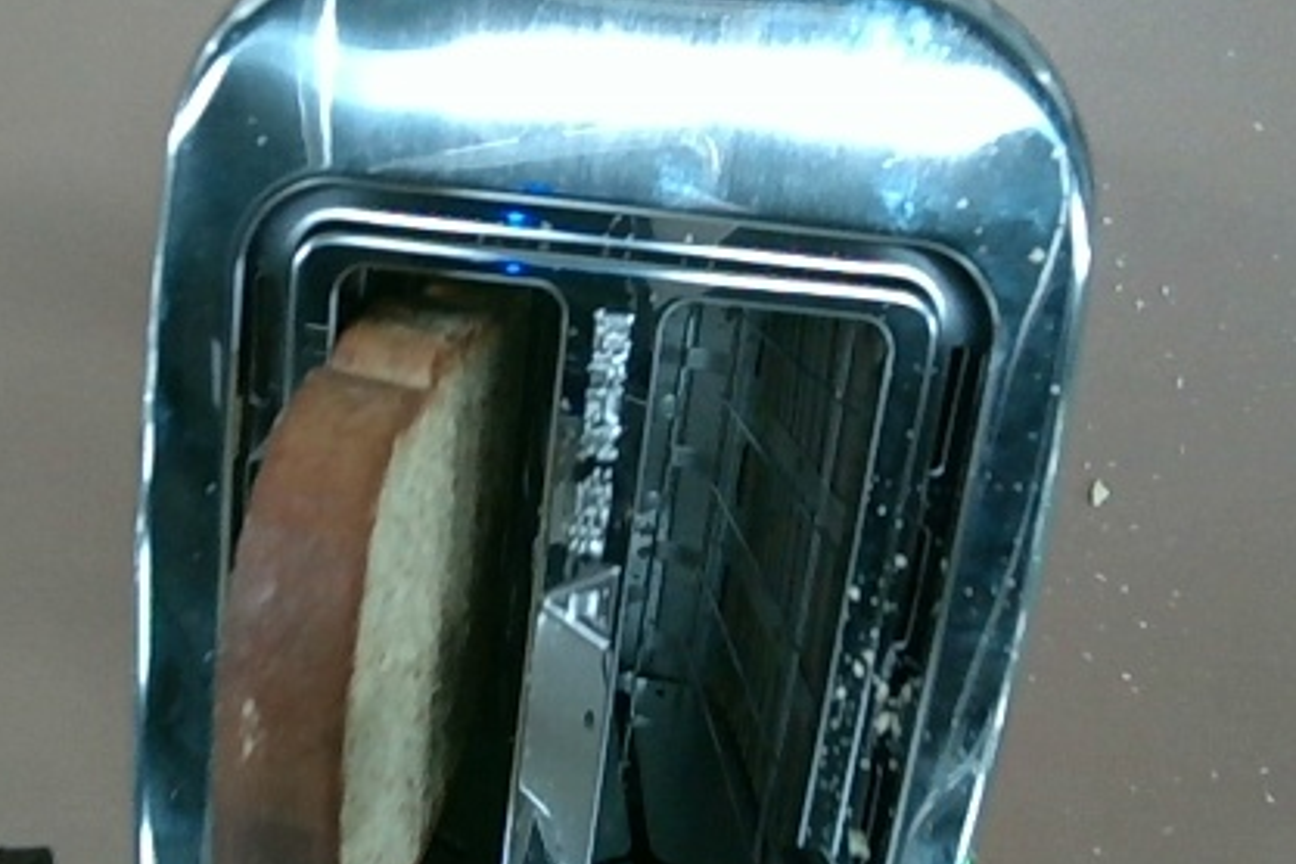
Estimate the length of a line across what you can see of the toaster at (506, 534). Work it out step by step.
True size: about 14.7 cm
Endpoints: (142, 513), (1036, 565)
Apparent size = sqrt((1036 - 142)^2 + (565 - 513)^2) = 896 px
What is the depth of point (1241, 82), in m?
0.347
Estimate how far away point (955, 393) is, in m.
0.189
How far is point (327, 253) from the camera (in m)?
0.186
